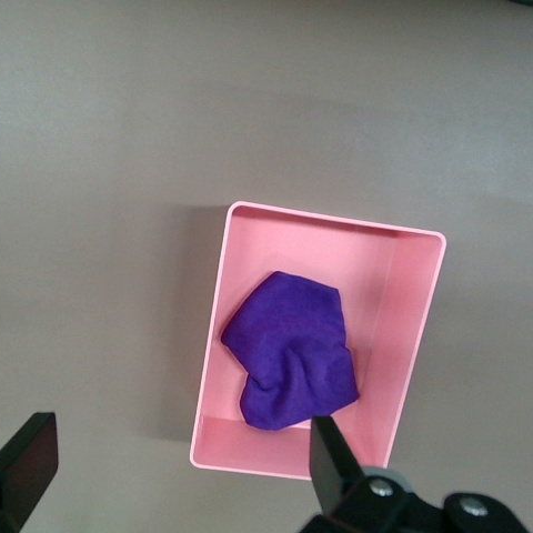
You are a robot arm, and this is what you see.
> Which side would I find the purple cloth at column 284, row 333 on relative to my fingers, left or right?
My answer: right.
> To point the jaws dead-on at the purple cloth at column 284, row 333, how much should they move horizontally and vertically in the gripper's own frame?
The gripper should go 10.3 cm right and 7.2 cm down.
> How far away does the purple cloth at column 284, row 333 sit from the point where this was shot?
That's 56.5 cm.
